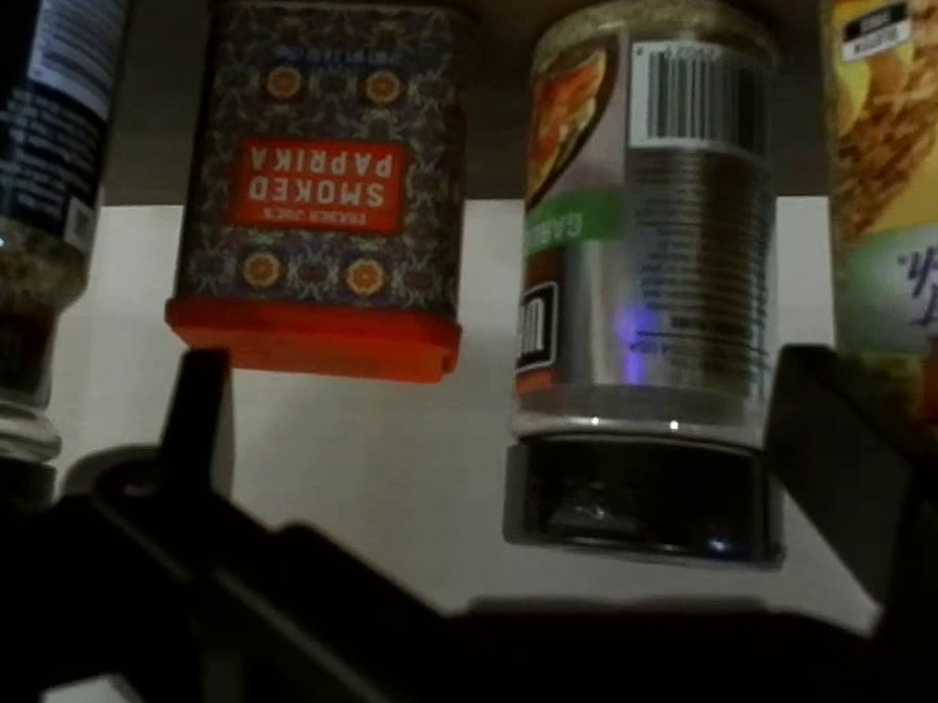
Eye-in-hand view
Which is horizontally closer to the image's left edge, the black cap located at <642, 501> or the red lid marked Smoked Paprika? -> the red lid marked Smoked Paprika
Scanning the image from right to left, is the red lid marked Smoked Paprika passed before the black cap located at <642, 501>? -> no
